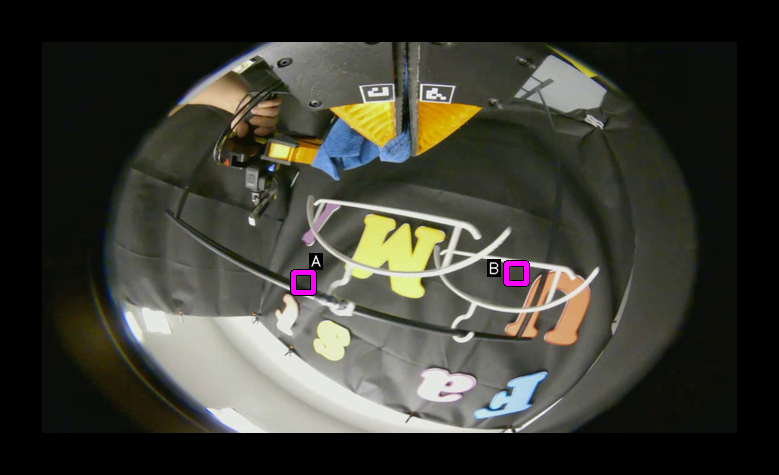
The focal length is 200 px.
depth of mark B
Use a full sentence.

Mark B is at a depth of 50.6 centimeters.

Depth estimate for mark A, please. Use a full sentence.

Mark A appears at a camera distance of 84.3 centimeters.

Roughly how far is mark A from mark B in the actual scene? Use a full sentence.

The segment joining mark A and mark B has a length of 88.8 centimeters.

